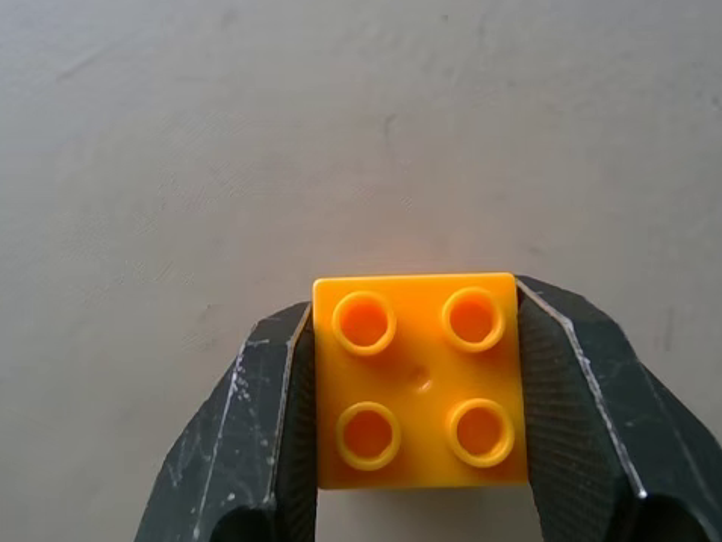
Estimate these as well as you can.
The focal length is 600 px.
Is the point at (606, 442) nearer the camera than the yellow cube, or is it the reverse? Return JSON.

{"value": "point at (606, 442)"}

